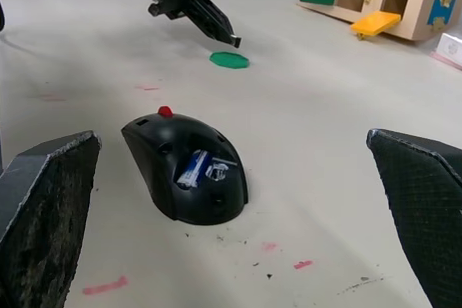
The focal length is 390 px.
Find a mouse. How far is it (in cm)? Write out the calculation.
Pixel: (191, 168)
Edge pixels: (147, 186), (233, 146)
Size in the image = sqrt((233 - 147)**2 + (186 - 146)**2) = 95 px
Physical size ~ 6.0 cm
Depth = focal length * physical size / size in the image = 390 * 6.0 / 95 = 24.6 cm
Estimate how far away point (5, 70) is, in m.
0.385
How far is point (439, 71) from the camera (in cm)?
56.6
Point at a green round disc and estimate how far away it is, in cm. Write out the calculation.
Pixel: (227, 60)
Edge pixels: (210, 57), (249, 63)
Size in the image = sqrt((249 - 210)**2 + (63 - 57)**2) = 39 px
Physical size ~ 4.8 cm
Depth = focal length * physical size / size in the image = 390 * 4.8 / 39 = 48.0 cm
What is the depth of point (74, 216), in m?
0.084
